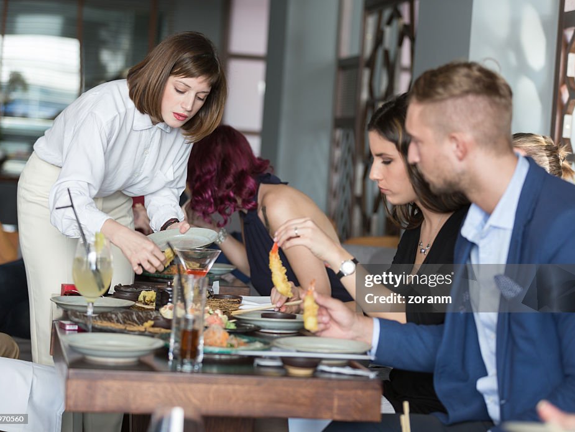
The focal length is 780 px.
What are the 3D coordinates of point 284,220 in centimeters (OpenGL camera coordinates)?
(-1, -2, -283)

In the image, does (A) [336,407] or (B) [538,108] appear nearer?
(A) [336,407]

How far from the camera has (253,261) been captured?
3.06 metres

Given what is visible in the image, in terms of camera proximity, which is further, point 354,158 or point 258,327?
point 354,158

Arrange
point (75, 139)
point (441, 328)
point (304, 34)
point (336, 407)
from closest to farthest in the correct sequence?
point (336, 407)
point (441, 328)
point (75, 139)
point (304, 34)

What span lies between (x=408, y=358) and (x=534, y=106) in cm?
266

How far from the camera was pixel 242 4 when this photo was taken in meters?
10.6

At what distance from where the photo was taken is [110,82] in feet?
8.86

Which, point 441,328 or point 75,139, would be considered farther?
point 75,139

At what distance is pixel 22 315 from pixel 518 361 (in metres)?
3.12

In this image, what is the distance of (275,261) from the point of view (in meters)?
2.05

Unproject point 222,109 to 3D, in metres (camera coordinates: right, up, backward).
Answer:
(-0.23, 0.38, -2.76)

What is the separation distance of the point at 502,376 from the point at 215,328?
1.92 feet

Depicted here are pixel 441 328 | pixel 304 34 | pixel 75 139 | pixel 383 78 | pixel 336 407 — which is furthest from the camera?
pixel 304 34

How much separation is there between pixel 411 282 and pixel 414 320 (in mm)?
224

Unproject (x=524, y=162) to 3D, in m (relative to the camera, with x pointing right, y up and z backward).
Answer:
(0.49, 0.11, -1.59)

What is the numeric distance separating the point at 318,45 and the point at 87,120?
5.03 metres

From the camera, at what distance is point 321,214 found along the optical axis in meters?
2.91

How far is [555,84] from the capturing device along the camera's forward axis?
157 inches

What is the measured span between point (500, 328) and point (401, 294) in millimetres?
612

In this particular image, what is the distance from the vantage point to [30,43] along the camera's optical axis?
10166 mm

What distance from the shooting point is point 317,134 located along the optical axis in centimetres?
732

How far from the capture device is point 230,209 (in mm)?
3047
